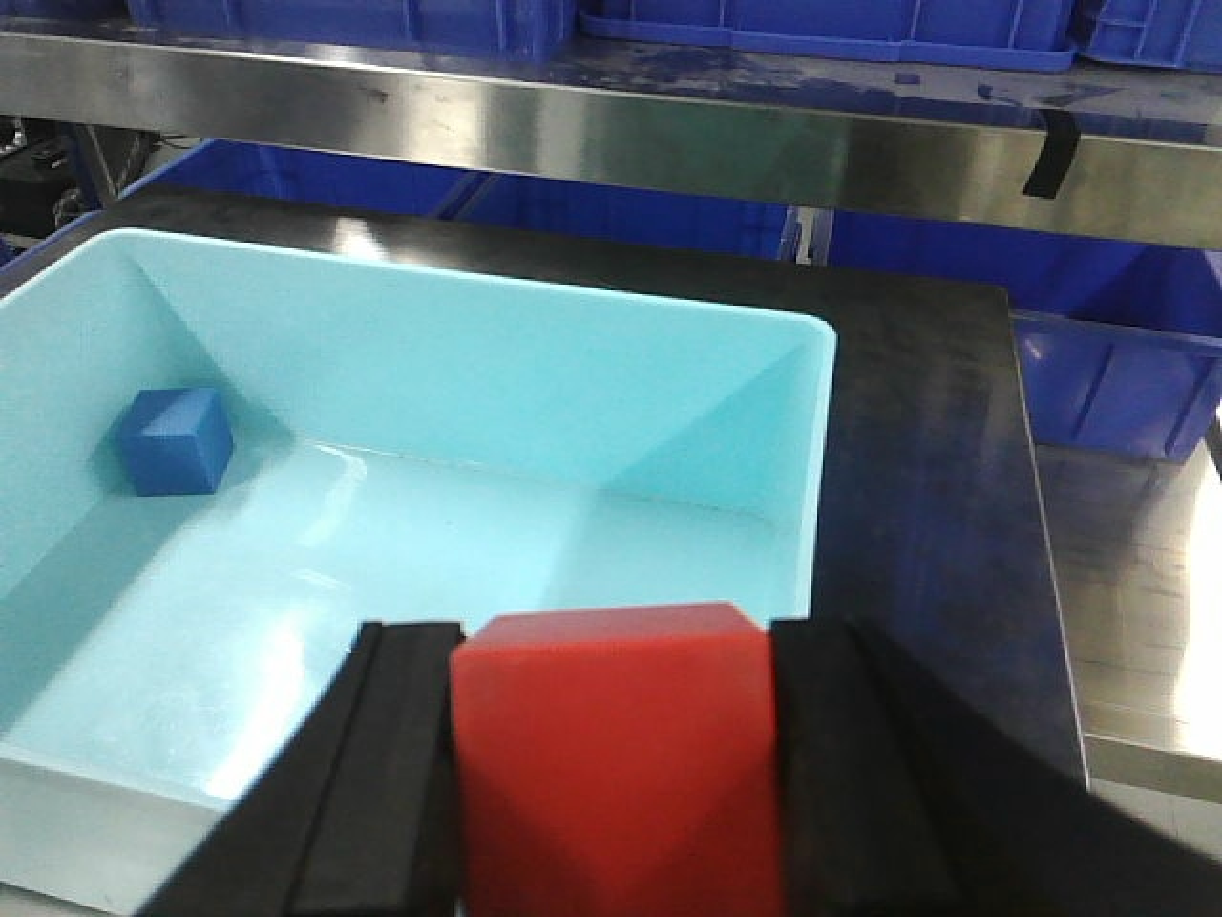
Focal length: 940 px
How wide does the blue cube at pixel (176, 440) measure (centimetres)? Just about 4.7 centimetres.
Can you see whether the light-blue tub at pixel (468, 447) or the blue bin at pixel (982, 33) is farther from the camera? The blue bin is further away.
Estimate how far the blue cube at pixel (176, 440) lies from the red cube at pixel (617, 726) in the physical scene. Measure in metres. Just about 0.366 metres.
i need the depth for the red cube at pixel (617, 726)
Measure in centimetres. Maybe 9.2 centimetres.
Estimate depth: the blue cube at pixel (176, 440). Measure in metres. Roughly 0.406 metres.
